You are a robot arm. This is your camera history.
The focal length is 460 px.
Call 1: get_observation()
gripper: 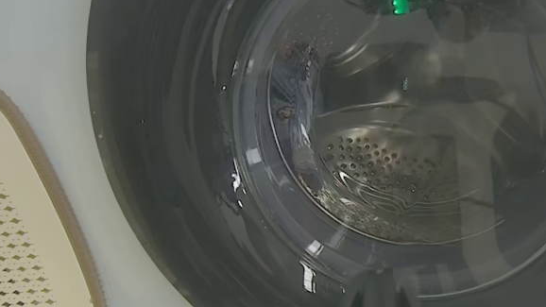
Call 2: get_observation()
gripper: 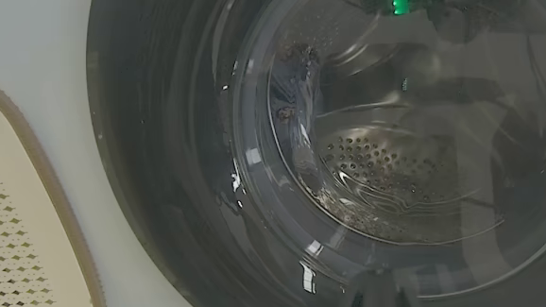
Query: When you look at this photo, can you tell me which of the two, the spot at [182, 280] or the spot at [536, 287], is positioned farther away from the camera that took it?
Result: The spot at [182, 280]
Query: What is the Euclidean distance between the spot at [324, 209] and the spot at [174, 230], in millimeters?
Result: ~132 mm
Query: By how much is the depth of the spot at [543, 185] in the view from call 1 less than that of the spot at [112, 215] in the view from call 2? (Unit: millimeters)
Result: 145 mm
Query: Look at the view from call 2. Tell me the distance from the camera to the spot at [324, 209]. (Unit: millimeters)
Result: ~434 mm
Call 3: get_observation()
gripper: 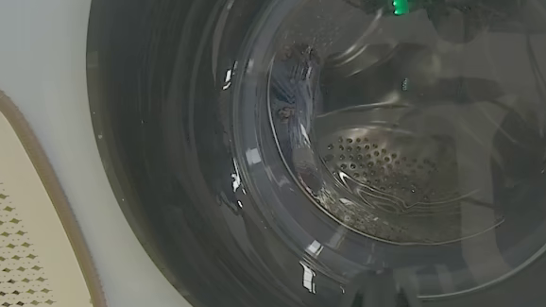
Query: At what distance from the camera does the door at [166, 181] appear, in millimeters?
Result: ~412 mm
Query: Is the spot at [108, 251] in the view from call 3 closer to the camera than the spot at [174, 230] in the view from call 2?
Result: Nope
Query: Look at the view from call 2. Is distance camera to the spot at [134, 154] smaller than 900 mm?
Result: Yep
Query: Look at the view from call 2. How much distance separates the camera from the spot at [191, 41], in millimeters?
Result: ~378 mm
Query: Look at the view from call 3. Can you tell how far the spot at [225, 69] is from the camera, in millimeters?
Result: ~393 mm
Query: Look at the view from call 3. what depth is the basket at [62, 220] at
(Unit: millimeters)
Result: ~493 mm
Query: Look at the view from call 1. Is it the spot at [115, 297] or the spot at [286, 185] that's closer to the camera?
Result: The spot at [286, 185]
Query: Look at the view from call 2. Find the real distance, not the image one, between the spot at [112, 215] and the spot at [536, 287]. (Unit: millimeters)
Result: ~404 mm
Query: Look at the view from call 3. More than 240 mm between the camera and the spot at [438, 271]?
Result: Yep
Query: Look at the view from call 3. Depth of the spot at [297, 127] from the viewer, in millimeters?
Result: ~416 mm
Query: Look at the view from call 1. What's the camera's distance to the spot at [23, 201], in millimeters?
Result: ~492 mm
